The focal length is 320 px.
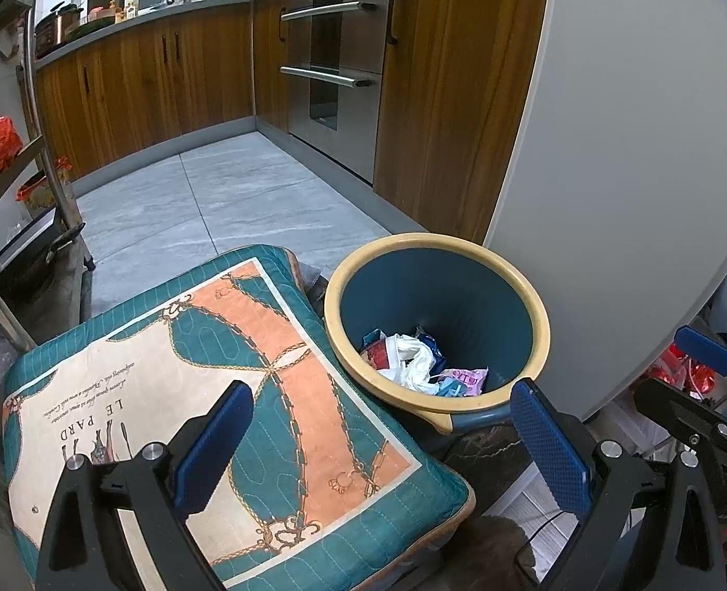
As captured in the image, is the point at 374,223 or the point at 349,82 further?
the point at 374,223

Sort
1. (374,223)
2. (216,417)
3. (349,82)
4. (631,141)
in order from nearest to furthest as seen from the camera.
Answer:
(216,417) → (631,141) → (349,82) → (374,223)

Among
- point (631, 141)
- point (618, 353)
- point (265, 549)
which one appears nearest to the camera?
point (265, 549)

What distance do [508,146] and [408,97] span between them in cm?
26.0

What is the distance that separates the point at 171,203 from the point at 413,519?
1.19 meters

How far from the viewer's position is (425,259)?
0.44 m

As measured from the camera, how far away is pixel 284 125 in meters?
1.18

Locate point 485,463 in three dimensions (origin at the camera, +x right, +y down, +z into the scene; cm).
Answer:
(20.0, 28.1, 45.2)

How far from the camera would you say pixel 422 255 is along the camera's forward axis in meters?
0.43

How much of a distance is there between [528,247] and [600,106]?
0.22m

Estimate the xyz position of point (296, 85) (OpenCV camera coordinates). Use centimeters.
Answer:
(-25.3, -75.9, 96.2)

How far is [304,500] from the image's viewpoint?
0.22m

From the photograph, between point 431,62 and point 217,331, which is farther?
point 431,62

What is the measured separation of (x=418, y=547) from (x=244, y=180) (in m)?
1.20

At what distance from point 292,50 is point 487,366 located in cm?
117.2

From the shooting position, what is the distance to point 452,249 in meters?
0.42

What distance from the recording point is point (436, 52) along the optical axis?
466mm

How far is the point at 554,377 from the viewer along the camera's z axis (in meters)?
0.43

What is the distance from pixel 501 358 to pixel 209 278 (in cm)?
41.4

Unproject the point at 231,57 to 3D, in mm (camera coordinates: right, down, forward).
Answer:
(-659, -1149, 1134)

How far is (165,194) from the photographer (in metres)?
1.03

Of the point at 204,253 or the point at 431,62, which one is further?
the point at 204,253

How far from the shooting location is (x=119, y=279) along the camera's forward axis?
70.6 centimetres
